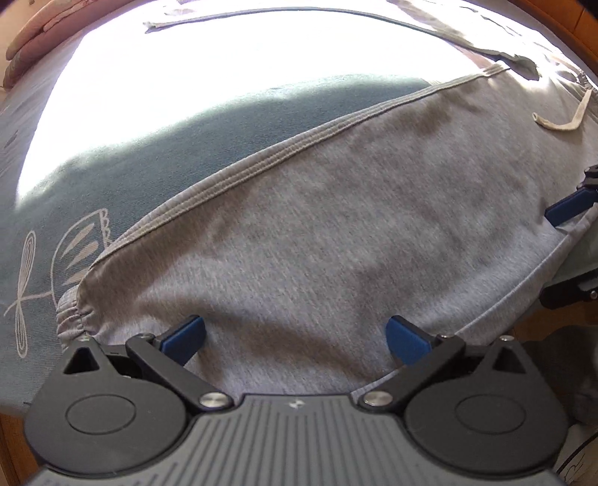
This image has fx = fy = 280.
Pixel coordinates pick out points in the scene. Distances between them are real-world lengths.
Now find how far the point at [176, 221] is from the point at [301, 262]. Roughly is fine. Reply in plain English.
I'd say 0.09 m.

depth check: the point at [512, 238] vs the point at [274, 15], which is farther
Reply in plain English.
That would be the point at [274, 15].

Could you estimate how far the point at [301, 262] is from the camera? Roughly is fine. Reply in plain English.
It's about 0.17 m away.

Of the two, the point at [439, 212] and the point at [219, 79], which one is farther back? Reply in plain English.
That's the point at [219, 79].

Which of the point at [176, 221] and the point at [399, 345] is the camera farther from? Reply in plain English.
It's the point at [176, 221].

